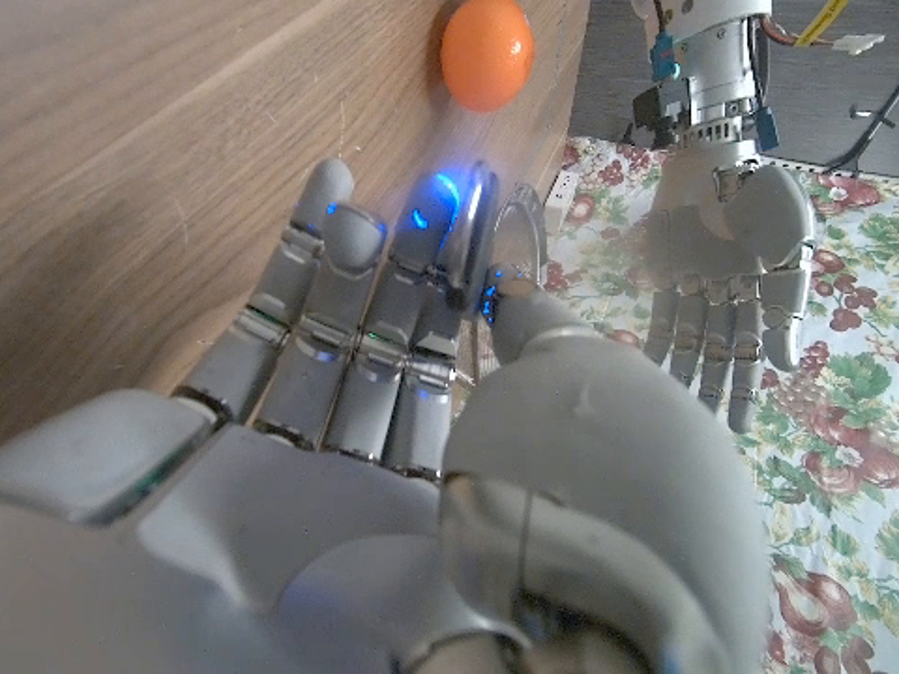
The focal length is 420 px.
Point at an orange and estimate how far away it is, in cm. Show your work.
Pixel: (487, 30)
Endpoints: (441, 56), (532, 56)
Apparent size = 532 - 441 = 91 px
Real size: about 6.8 cm
Distance = focal length * real size / apparent size = 420 * 6.8 / 91 = 31.4 cm
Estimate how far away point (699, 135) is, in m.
0.307
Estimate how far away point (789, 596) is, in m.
0.549
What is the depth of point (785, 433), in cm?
65.2
